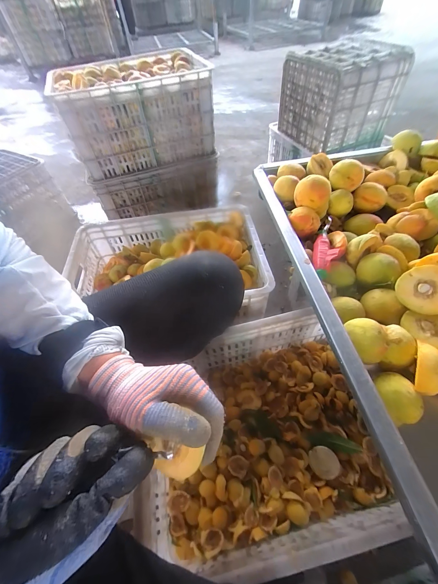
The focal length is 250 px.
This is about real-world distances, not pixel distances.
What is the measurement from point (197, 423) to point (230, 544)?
39.9 centimetres

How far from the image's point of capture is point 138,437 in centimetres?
20.6

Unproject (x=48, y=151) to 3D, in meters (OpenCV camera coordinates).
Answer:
(-1.294, -1.065, 1.886)

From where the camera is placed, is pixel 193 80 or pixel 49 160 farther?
pixel 49 160

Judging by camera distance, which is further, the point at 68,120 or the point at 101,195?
the point at 101,195

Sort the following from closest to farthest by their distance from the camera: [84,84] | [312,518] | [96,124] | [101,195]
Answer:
[312,518] → [84,84] → [96,124] → [101,195]

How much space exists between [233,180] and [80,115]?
35.59 inches

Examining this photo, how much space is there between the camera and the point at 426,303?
32.8 centimetres

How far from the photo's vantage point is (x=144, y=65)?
3.042 ft

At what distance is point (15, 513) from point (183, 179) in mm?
1076

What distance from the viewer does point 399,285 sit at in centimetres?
34.8

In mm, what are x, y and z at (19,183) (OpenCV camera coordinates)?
(-876, -474, 1087)

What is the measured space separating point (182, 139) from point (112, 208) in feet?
1.30

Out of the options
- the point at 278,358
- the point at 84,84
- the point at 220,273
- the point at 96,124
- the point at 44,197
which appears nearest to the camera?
the point at 220,273

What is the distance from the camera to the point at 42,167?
3.707ft

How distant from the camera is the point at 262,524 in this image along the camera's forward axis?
42.6cm

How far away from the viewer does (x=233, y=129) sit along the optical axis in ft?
6.27

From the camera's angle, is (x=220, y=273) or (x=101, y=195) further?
(x=101, y=195)

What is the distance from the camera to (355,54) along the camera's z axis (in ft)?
2.92

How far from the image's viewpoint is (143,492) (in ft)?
1.22

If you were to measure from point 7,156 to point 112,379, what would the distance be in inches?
55.26

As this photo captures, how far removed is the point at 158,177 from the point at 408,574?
1.28 m

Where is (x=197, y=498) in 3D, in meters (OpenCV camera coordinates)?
(-0.040, 0.386, 0.464)
